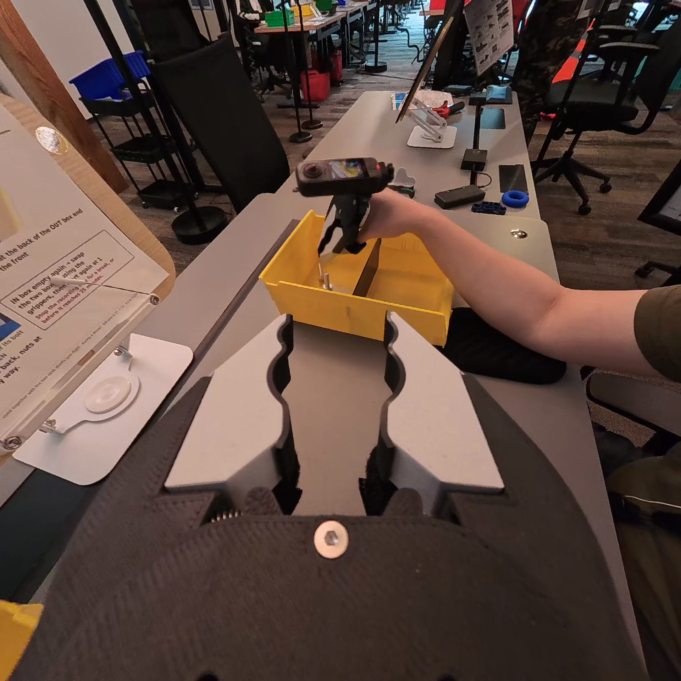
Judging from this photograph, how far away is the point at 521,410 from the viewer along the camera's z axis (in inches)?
15.62

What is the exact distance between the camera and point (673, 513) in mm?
304

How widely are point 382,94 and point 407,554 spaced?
1.967m

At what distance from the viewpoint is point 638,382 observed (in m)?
0.525

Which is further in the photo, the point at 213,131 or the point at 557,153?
the point at 557,153

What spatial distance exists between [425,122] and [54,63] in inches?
191.45

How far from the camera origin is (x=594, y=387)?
0.527 m

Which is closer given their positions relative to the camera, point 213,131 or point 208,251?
point 208,251

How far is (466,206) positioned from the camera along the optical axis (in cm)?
79.7

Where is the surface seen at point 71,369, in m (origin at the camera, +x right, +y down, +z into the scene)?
(-0.284, 0.031, 0.301)

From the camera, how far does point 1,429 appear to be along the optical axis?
257 millimetres

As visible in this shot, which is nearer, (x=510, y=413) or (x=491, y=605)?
(x=491, y=605)

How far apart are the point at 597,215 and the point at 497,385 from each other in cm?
224.2

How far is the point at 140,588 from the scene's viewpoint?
0.147 ft

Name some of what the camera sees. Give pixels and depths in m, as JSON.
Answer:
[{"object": "black divider", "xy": [365, 272], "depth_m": 0.495}, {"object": "yellow bin", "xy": [353, 313], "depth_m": 0.436}, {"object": "grey worktop", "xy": [331, 405], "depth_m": 0.416}]

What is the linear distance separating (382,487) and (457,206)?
30.03 inches

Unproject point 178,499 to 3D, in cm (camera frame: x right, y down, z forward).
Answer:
(-3.4, 3.3, 6.0)

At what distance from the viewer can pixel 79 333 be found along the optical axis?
309mm
